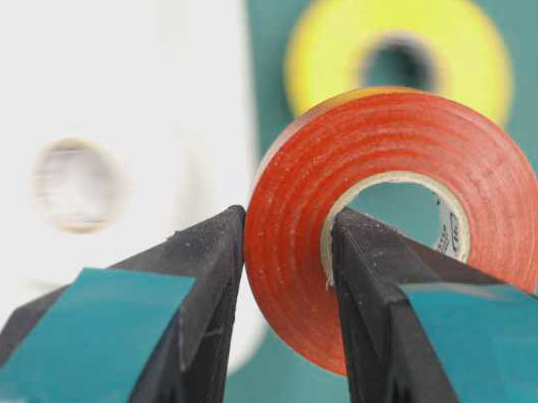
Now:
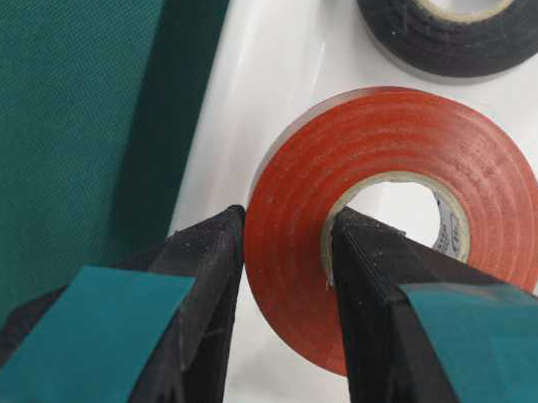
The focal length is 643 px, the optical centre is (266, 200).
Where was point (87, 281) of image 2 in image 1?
on the gripper
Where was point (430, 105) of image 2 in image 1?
moved
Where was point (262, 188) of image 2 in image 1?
moved
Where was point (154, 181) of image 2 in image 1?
out of view
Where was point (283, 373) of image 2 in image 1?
out of view
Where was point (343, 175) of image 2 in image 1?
moved
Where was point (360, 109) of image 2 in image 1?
moved
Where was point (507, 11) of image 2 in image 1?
out of view
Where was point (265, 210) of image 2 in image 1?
moved
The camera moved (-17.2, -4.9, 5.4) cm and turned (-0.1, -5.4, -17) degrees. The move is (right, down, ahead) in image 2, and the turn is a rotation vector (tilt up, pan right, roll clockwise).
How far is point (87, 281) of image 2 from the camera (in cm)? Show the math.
Same point in image 1: it moves with the camera, so can't triangulate
Depth ≈ 9.0 cm
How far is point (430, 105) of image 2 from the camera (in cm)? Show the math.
Same point in image 1: it moved, so can't triangulate
Depth ≈ 14.1 cm
